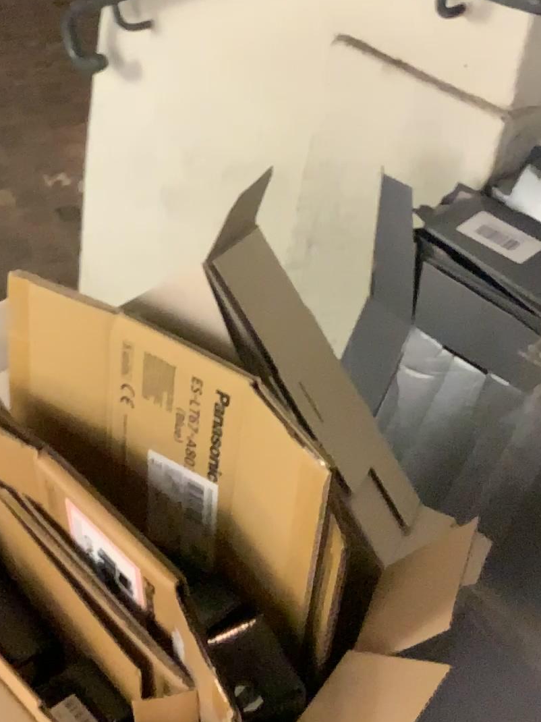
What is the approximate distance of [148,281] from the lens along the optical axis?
7.06 ft

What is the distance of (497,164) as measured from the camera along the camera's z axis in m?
1.46

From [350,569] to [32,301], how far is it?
0.42m

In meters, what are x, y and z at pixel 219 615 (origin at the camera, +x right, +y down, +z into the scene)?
(-0.05, 0.23, 0.98)

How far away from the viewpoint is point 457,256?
4.35ft

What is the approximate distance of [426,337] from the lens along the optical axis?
1.41 meters

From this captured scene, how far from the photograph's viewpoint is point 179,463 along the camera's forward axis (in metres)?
1.08

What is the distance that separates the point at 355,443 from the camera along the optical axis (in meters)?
1.16

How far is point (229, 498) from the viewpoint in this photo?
3.46 feet

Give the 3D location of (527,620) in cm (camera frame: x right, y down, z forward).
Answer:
(30, 30, 130)

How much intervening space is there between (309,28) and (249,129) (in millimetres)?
231

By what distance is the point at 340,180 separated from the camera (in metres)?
1.68

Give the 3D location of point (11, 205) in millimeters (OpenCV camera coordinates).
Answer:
(-795, -476, 3269)

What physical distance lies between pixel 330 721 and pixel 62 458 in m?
0.41

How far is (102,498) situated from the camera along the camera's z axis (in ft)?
3.85

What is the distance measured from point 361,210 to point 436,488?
0.50 meters
